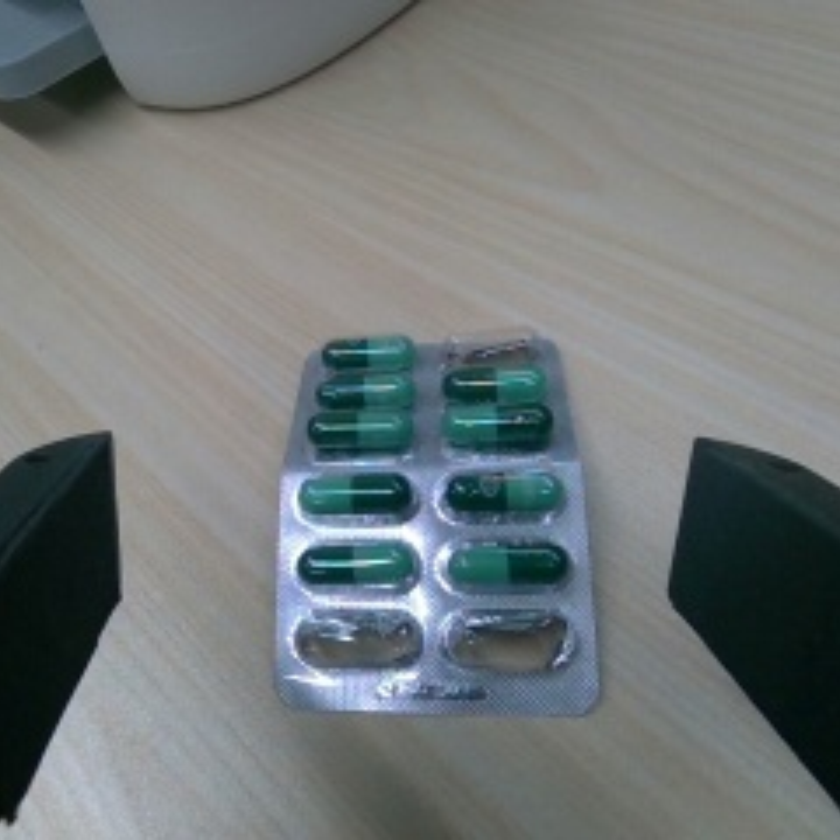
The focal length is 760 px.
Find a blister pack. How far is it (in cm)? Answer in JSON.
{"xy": [432, 547], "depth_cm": 14.0}
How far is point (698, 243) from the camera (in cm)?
18.0
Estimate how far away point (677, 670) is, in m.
0.131
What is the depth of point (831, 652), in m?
0.069
